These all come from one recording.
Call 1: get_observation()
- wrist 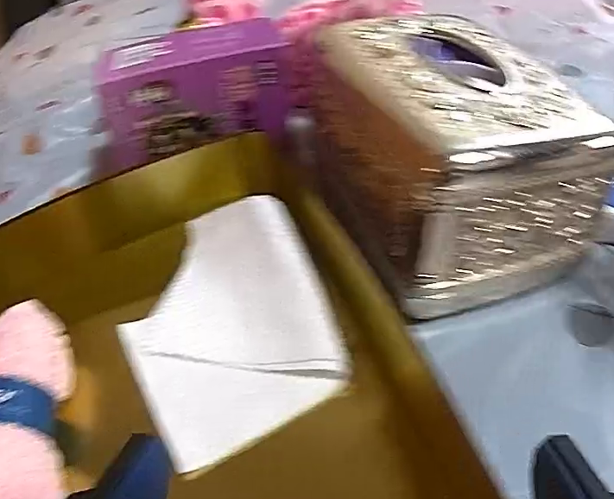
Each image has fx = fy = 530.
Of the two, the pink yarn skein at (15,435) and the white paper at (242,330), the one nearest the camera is the pink yarn skein.
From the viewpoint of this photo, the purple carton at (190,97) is 31.0 centimetres away.
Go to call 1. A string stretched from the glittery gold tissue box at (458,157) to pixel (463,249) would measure 4.8 centimetres.
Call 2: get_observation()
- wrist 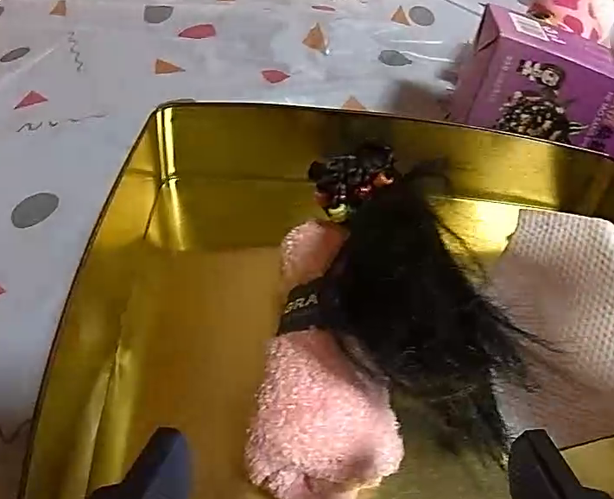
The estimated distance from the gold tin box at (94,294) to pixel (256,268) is 8.9 centimetres.
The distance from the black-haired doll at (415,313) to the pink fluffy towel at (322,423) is 4.7 centimetres.
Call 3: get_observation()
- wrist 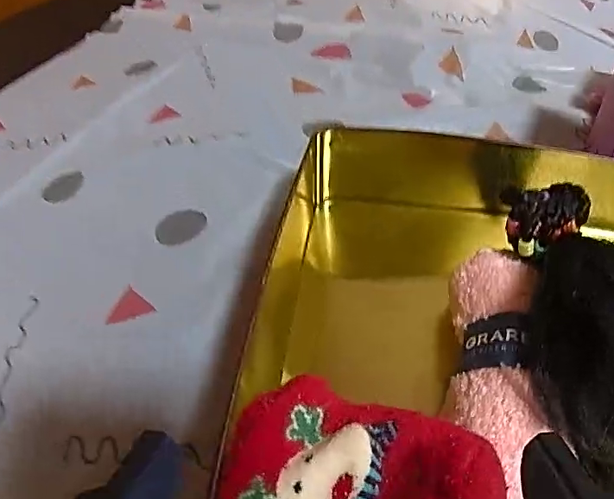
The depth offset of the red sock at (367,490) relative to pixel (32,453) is -5.2 centimetres.
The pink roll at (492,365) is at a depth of 17.9 centimetres.
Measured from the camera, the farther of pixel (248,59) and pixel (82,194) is pixel (248,59).
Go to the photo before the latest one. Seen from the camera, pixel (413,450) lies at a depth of 20.3 centimetres.
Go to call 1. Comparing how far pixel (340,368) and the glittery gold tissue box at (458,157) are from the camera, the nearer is the glittery gold tissue box at (458,157).
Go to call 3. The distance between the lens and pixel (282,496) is 14.8 centimetres.
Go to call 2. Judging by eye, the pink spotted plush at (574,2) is 34.6 centimetres from the camera.
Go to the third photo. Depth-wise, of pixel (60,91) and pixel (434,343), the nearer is pixel (434,343).
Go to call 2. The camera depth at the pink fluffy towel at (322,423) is 16.2 centimetres.
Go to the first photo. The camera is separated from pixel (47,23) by 79.7 centimetres.
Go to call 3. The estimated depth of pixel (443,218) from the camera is 29.7 centimetres.
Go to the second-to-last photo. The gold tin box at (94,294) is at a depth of 20.0 centimetres.
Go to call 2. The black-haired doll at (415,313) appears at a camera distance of 17.0 centimetres.
